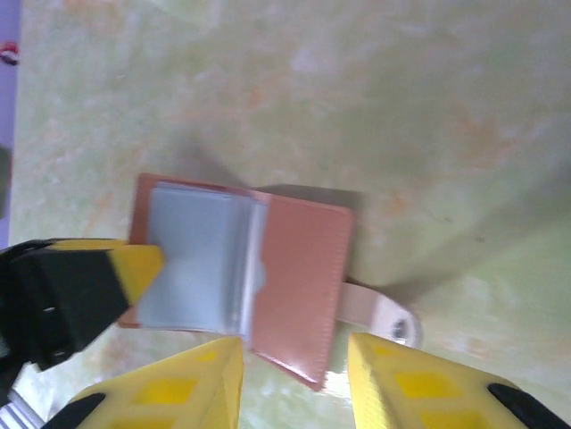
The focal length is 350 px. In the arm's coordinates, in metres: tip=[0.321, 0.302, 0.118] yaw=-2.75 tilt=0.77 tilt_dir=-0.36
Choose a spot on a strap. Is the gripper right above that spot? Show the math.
Strap: at (379, 313)
Where the gripper would land: (412, 292)
Offset right in the picture ≈ -0.018 m
Offset up in the picture ≈ -0.011 m
Picture right, in the arm's axes = (cos(yaw), sin(yaw)) = (cos(-2.75), sin(-2.75)) = (-0.924, -0.382)
Picture up, in the arm's axes = (-sin(yaw), cos(yaw)) = (0.382, -0.924)
Move = offset right × picture right + offset up × picture up = -0.018 × (-0.924, -0.382) + (-0.011) × (0.382, -0.924) = (0.012, 0.017) m
Goal = tip + move = (0.321, 0.302) + (0.012, 0.017) = (0.333, 0.319) m
Distance to move = √(0.012² + 0.017²) = 0.021 m
Lined up (within 0.02 m)? 0.021 ≥ 0.02, so no
